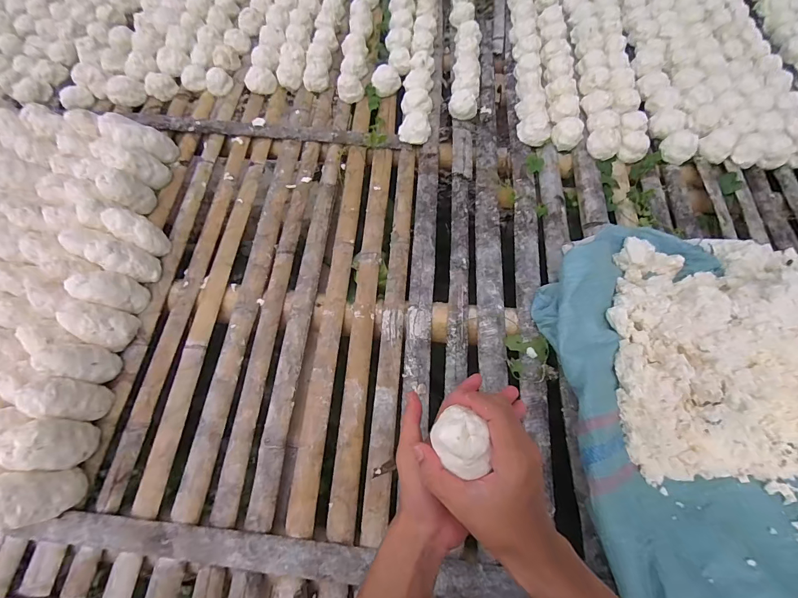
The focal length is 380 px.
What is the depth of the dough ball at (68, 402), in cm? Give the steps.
Edge pixels: (13, 394), (112, 402)
Physical span ≈ 16.5 cm
Apparent span = √((112 − 13)² + (402 − 394)²) = 99 px
Distance from the camera = focal length × physical span / apparent span = 380 × 16.5 / 99 = 63.3 cm
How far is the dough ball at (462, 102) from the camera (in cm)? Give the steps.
Edge pixels: (462, 88), (462, 121)
Physical span ≈ 8.0 cm
Apparent span = 121 − 88 = 33 px
Distance from the camera = focal length × physical span / apparent span = 380 × 8.0 / 33 = 92.1 cm
